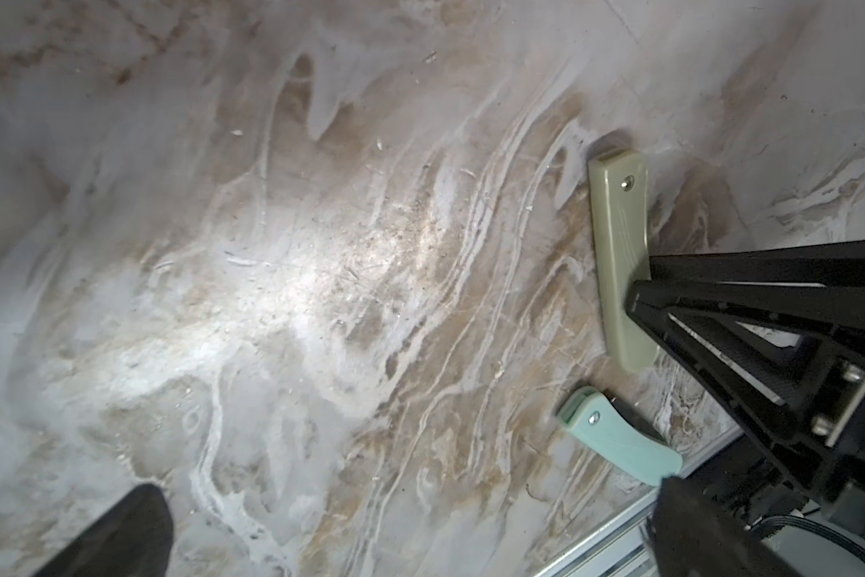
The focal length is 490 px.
Q1. What is the forward (approach-axis) distance from the jaw tips to the mint-blue fruit knife at column 617, row 434 in centimeters? Return JSON.
A1. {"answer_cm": 9.9}

Q2. Sideways distance, fingertips to the mint-blue fruit knife at column 617, row 434 in centimeters? Return JSON. Count right as positive.
A2. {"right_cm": 9.5}

